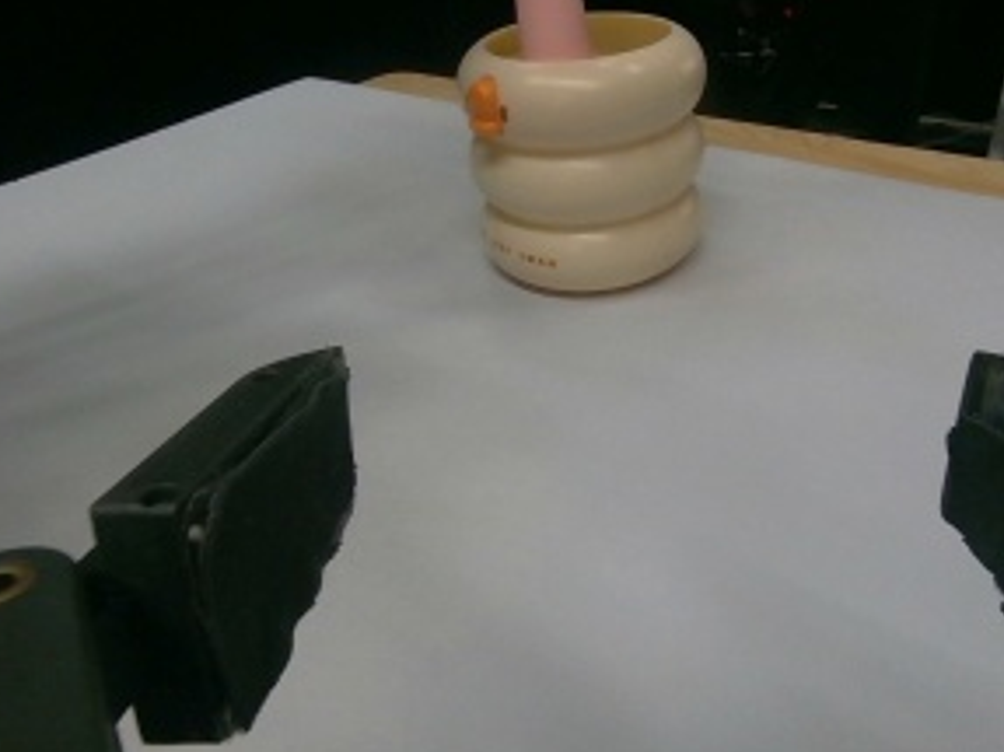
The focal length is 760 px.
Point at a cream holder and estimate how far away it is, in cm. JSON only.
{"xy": [585, 152], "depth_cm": 29.2}
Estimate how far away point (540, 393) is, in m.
0.280
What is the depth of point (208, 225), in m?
0.430
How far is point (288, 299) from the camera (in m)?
0.355
